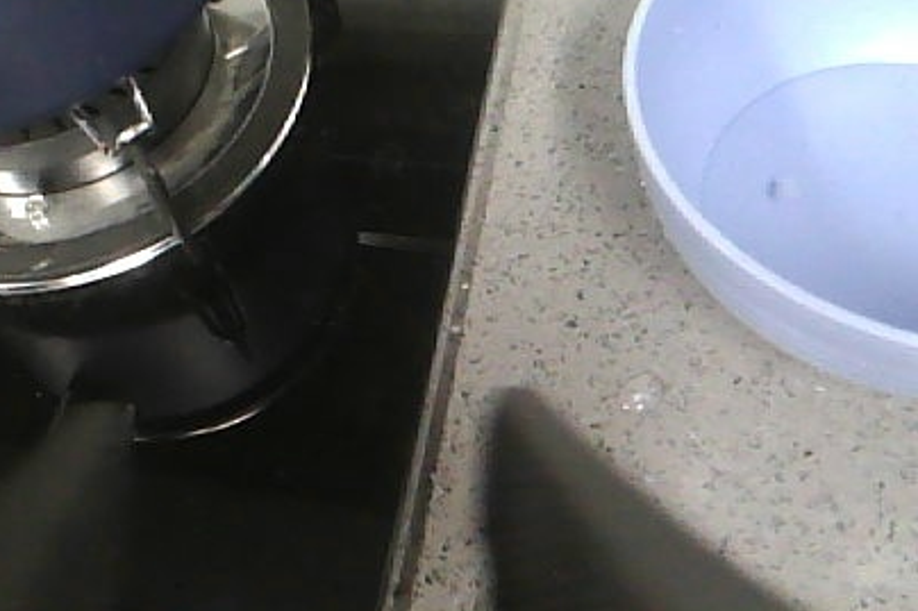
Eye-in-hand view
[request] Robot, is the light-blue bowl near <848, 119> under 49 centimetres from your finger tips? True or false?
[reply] True.
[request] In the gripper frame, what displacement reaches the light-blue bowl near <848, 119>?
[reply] Right: 16.1 centimetres, down: 3.0 centimetres, forward: 21.3 centimetres.
